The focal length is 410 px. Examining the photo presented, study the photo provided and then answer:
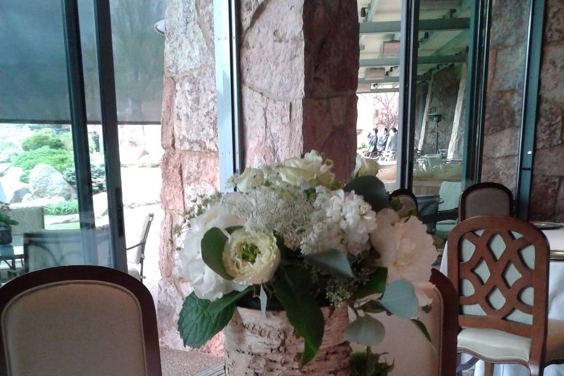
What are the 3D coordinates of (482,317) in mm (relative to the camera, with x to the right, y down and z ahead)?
(796, 514, 1617)

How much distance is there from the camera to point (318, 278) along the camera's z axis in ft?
1.57

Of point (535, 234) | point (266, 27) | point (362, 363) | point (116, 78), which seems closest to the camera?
point (362, 363)

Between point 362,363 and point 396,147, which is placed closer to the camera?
point 362,363

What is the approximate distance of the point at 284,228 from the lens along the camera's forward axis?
472 millimetres

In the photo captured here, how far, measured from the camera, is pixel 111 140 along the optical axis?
175 centimetres

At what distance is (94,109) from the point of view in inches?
67.7

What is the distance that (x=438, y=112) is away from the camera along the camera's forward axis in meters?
3.79

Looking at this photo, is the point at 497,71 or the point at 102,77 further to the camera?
the point at 497,71

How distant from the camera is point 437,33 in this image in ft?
11.8

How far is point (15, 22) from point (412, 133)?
258cm

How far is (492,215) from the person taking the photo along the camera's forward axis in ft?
4.83

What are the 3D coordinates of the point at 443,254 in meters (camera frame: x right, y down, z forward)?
(0.82, 0.33, 2.06)

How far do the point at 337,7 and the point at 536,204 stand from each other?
10.1 ft

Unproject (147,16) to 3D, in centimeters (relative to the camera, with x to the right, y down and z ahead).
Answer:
(-75, -97, 229)

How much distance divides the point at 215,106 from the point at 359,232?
158cm

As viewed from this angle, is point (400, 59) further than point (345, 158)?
Yes

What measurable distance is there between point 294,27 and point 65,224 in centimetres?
125

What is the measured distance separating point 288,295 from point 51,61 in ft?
5.32

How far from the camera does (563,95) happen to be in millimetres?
3568

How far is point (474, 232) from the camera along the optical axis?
5.05 feet

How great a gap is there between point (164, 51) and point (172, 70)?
0.50 feet

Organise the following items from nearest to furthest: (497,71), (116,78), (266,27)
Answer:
(266,27) < (116,78) < (497,71)
